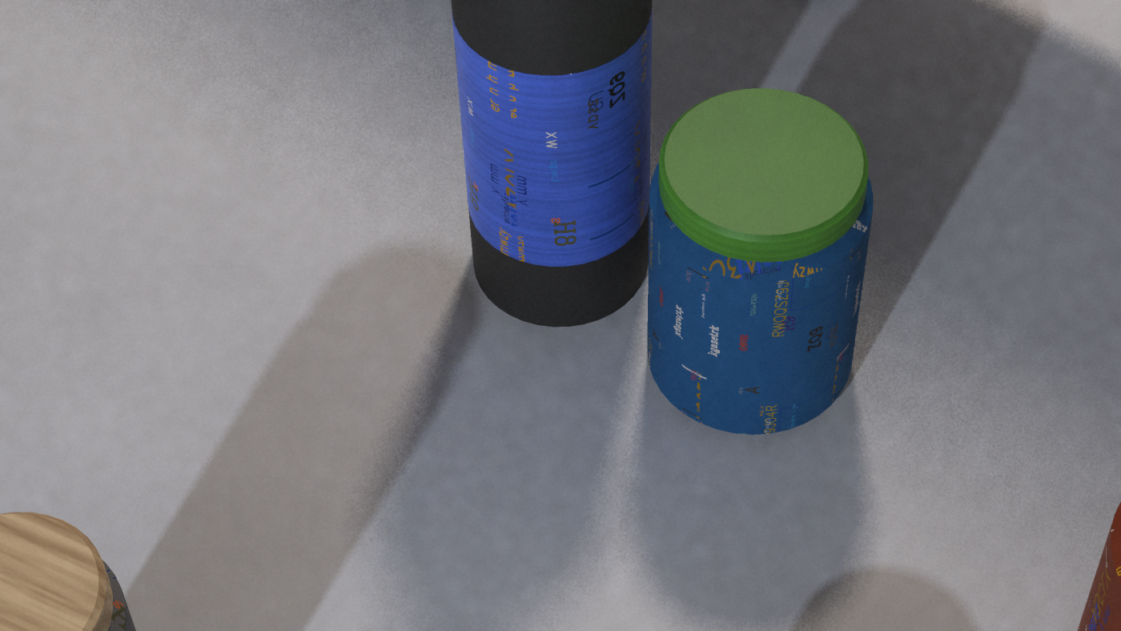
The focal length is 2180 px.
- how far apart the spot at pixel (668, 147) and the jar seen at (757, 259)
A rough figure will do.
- about 6 centimetres
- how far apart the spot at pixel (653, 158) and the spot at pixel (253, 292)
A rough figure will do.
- about 19 centimetres
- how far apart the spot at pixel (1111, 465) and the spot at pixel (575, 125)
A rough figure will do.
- about 26 centimetres
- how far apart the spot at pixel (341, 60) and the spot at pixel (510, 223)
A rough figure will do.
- about 19 centimetres
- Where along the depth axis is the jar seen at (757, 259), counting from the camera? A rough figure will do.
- about 80 centimetres
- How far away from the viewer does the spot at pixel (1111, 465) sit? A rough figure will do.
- about 87 centimetres
